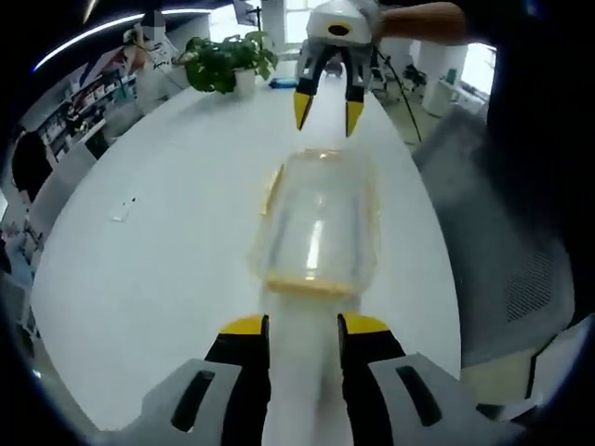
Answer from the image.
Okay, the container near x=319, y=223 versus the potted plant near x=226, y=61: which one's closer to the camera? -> the container
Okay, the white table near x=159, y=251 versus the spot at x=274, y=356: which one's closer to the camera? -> the spot at x=274, y=356
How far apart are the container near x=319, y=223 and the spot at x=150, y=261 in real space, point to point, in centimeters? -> 26.3 cm
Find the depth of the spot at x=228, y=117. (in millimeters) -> 506 mm
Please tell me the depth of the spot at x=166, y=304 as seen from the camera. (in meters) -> 0.193 m
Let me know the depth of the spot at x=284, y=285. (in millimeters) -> 216 mm
